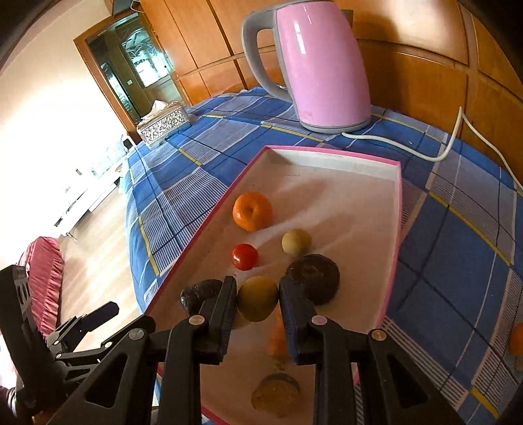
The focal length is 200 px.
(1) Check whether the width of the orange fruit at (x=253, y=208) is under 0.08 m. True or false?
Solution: true
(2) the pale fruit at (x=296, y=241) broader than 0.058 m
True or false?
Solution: false
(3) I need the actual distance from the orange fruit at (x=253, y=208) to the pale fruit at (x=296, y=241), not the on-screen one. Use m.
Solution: Measured in 3D, the distance from the orange fruit at (x=253, y=208) to the pale fruit at (x=296, y=241) is 0.056 m.
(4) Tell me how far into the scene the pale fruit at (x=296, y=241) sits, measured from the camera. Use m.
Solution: The distance between the lens and the pale fruit at (x=296, y=241) is 0.173 m.
